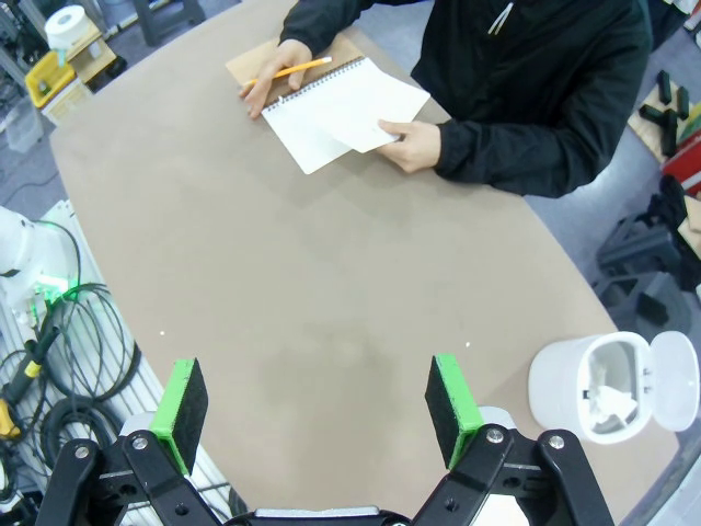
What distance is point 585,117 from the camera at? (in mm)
490 mm

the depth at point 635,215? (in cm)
143.3 cm

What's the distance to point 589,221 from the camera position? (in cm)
153.8 cm

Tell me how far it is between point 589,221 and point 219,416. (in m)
1.668 m

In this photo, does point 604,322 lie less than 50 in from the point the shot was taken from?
Yep

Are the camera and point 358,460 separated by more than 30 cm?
Yep

